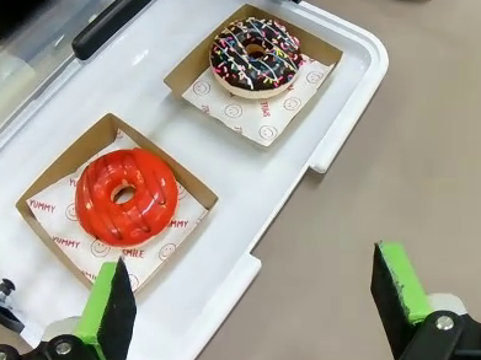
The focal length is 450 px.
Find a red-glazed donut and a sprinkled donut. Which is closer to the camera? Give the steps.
Red-glazed donut: pixel (131, 223), depth ≈ 35.9 cm
Sprinkled donut: pixel (256, 58), depth ≈ 44.6 cm
Depths: 35.9 < 44.6
Closer to the camera: red-glazed donut
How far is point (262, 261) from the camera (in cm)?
38.2
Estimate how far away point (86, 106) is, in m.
0.460
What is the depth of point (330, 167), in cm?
42.7
